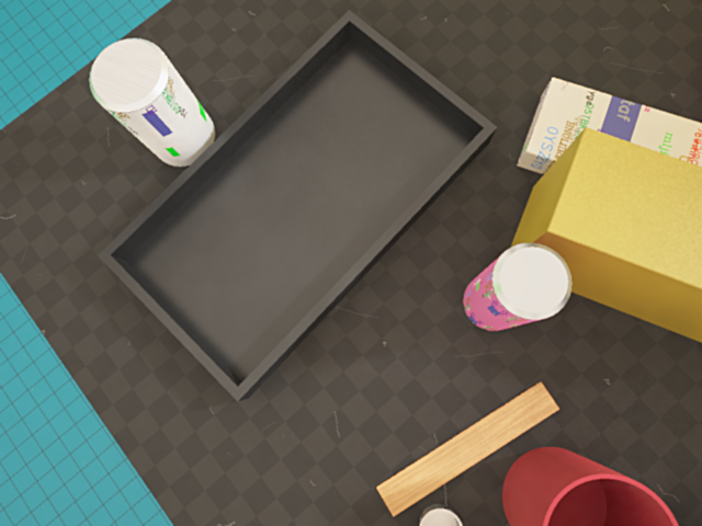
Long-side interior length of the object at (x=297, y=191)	32 centimeters
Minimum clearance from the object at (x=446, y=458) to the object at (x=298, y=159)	14 centimeters
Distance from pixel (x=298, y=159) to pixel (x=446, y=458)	31 centimeters
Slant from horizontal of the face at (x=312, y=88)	0°
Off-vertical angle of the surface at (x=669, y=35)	90°
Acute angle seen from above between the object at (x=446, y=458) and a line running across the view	32°
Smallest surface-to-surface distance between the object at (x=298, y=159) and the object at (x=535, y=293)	8 centimeters
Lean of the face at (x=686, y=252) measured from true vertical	90°
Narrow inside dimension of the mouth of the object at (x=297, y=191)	17 centimeters
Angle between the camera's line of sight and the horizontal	78°
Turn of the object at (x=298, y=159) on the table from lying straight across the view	47°
